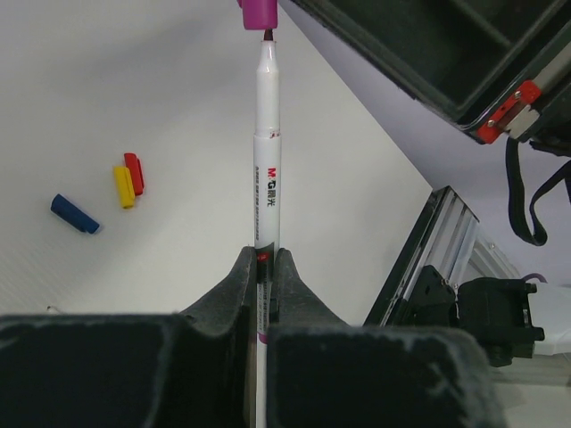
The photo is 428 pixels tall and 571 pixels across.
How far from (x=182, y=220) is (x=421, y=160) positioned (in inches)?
18.49

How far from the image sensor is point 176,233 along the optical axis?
1.129ft

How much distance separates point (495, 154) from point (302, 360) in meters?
0.646

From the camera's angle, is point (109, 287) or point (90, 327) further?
point (109, 287)

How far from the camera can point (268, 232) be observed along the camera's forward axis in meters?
0.130

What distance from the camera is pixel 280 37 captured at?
1.750 ft

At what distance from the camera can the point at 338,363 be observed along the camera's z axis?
0.032 metres

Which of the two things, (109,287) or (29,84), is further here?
(29,84)

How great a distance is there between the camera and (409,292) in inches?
19.17

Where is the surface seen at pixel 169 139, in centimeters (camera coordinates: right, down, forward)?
(-12.4, -8.3, 37.4)

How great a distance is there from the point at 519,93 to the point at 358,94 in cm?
55.3

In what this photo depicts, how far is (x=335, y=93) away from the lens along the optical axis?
1.836ft

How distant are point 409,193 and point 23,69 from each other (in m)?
0.524

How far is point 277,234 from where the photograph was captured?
0.439 feet

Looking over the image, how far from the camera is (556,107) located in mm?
99

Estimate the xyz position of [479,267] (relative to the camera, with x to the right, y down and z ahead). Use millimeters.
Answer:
(362, 95, 643)

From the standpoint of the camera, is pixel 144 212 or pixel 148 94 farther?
pixel 148 94

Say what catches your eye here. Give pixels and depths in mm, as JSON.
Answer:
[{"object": "purple cap", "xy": [259, 12], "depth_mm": 105}, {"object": "blue cap", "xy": [73, 214], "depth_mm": 294}, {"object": "yellow cap", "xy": [123, 187], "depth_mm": 323}]
